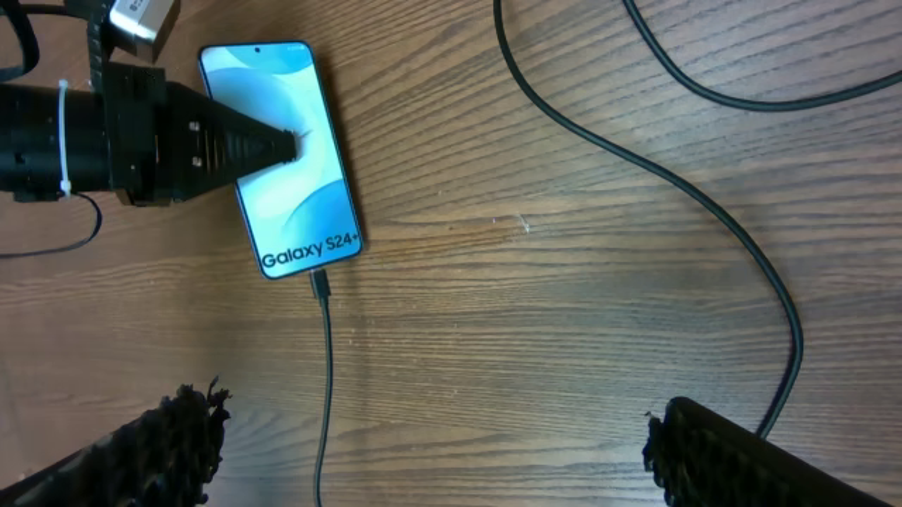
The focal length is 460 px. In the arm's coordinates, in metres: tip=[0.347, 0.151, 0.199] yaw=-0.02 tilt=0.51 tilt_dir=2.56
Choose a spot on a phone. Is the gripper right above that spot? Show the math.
Phone: pixel (261, 78)
Where the gripper would land: (595, 258)
Error right in the picture ≈ -0.215 m
Error up in the picture ≈ 0.115 m
Picture right, in the arm's axes = (cos(yaw), sin(yaw)) = (cos(-0.02), sin(-0.02)) = (1.000, -0.020)
Picture up, in the arm's axes = (-sin(yaw), cos(yaw)) = (0.020, 1.000)
Move = error right * picture right + error up * picture up = -0.215 * (1.000, -0.020) + 0.115 * (0.020, 1.000) = (-0.213, 0.119) m
New position = tip + move = (0.347, 0.151) + (-0.213, 0.119) = (0.134, 0.270) m
Length of the move = sqrt((-0.213)^2 + 0.119^2) = 0.244 m
Lined up (within 0.02 m)? 0.244 >= 0.02, so no
